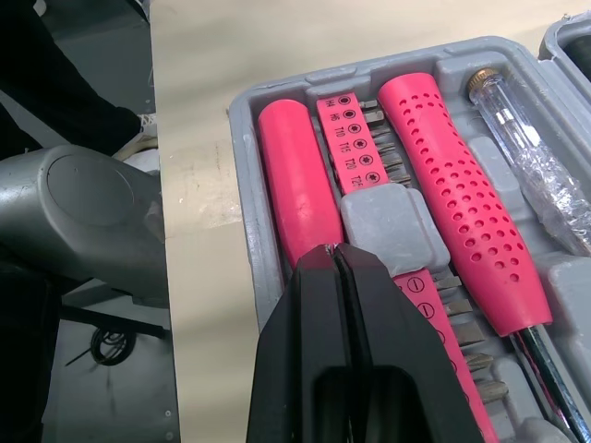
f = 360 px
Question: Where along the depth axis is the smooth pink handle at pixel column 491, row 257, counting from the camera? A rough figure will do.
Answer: 11 centimeters

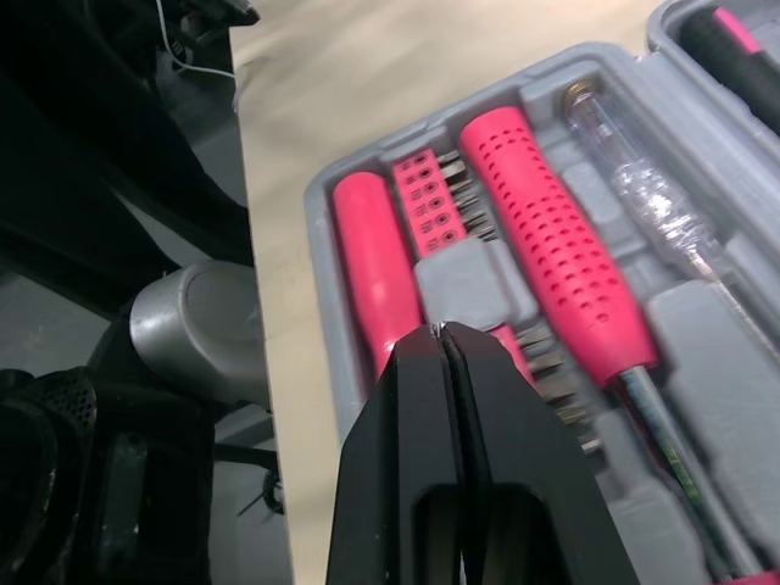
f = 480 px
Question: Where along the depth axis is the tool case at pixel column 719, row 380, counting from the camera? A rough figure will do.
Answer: 11 centimeters

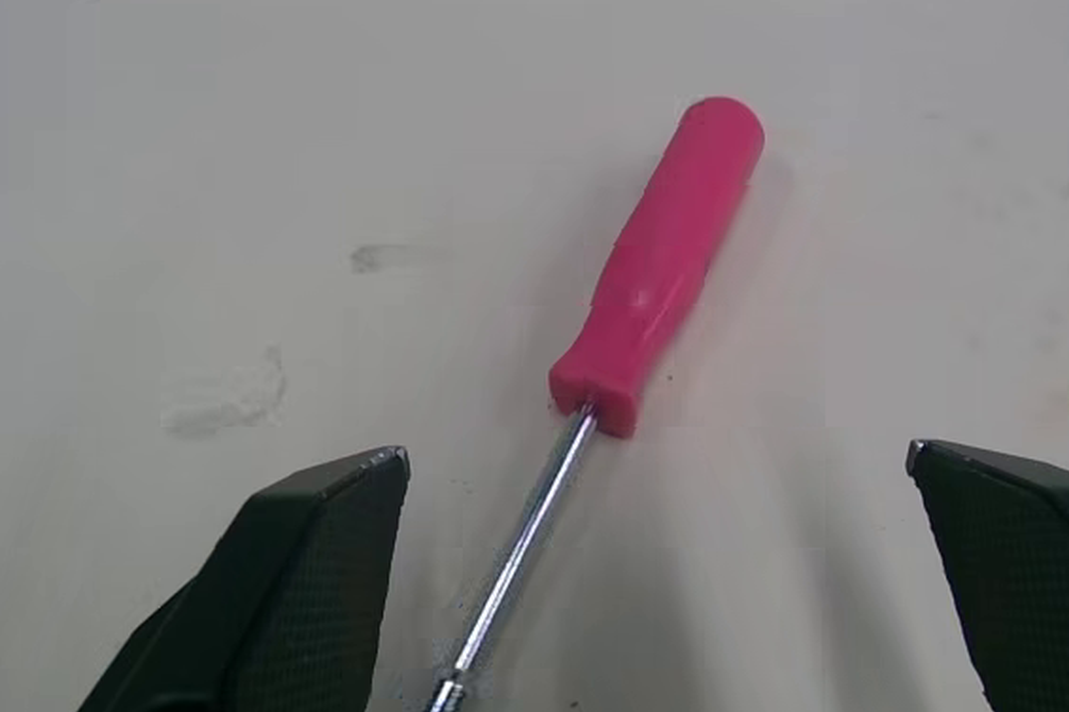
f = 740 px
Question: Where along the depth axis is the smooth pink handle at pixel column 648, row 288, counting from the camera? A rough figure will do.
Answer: 15 centimeters

